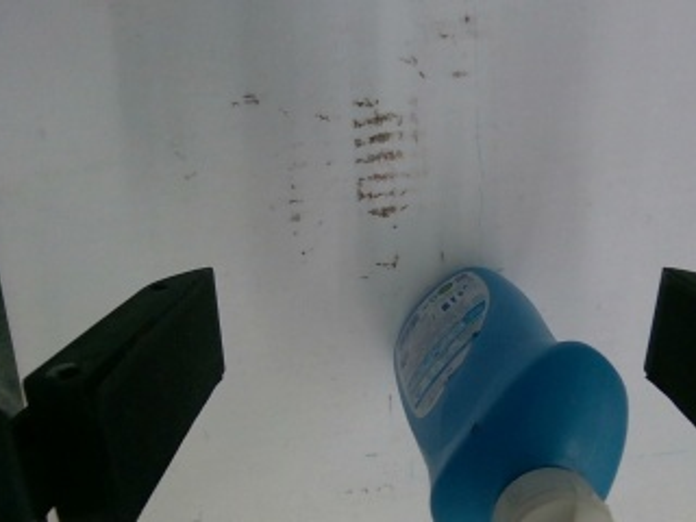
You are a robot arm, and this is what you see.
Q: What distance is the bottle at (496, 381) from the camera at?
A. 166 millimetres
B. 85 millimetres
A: A
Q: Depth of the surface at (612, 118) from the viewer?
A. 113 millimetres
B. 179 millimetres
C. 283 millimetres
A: C
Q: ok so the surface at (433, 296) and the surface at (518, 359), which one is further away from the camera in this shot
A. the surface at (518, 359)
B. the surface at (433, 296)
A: B
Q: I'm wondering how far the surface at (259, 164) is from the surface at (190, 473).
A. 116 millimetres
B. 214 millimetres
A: B
